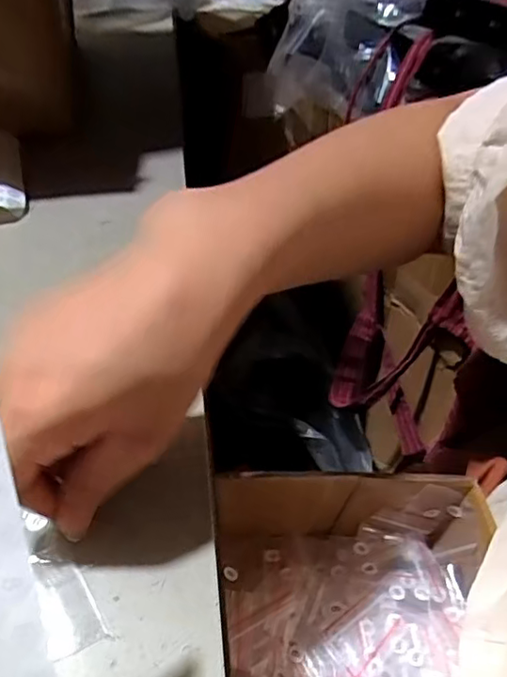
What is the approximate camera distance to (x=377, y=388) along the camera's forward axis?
0.65m

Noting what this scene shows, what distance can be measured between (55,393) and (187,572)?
98 mm

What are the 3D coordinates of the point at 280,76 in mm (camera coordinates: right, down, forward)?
(23, -260, 705)

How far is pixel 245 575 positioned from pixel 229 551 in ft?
0.07

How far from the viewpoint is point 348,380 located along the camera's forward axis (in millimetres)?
744

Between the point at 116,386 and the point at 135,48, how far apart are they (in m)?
0.64

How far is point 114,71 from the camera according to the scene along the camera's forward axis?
0.75 m

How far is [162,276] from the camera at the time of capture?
0.22 meters

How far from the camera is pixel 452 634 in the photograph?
12.80 inches

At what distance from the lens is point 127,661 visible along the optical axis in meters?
0.20

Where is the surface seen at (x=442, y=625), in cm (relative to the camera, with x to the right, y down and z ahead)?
(11.6, 17.6, 32.9)

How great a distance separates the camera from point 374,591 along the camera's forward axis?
0.34 metres

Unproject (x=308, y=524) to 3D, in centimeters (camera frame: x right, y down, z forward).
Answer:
(4.0, 13.4, 39.3)

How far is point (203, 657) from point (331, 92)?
22.50 inches

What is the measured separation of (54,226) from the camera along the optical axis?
438 mm

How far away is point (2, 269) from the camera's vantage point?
1.285 feet
